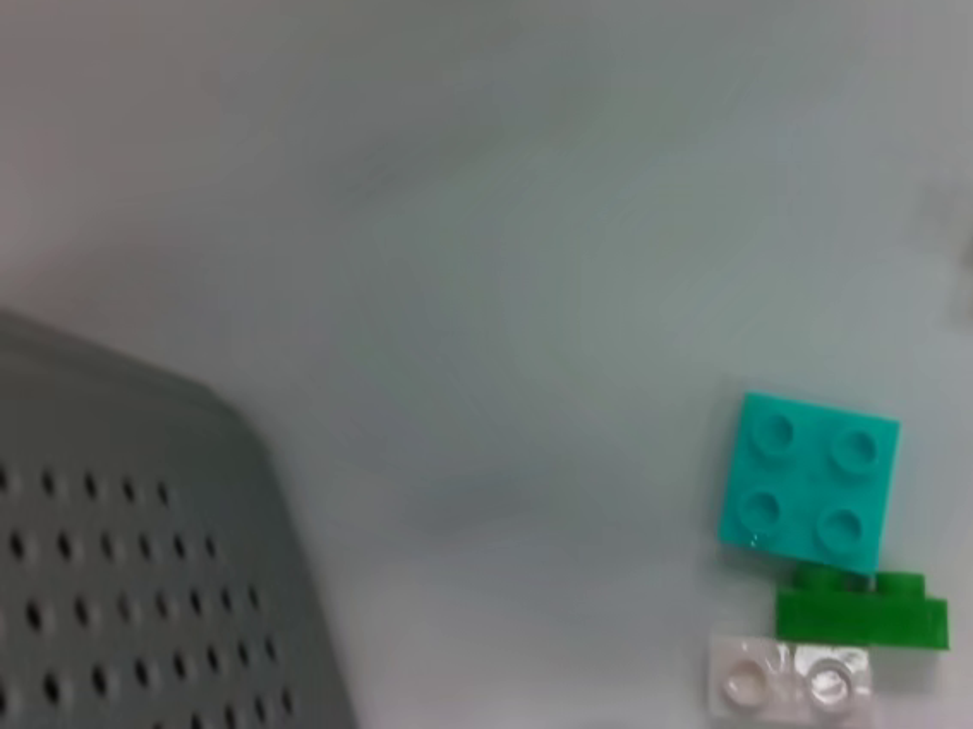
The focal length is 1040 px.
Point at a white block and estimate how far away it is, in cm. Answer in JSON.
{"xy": [764, 681], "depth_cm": 20.2}
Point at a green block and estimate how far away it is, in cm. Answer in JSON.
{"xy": [833, 608], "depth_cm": 19.8}
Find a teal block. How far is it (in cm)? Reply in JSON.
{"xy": [810, 475], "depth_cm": 20.8}
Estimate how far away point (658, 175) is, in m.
0.237
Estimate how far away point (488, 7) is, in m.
0.255
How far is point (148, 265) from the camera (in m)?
0.261
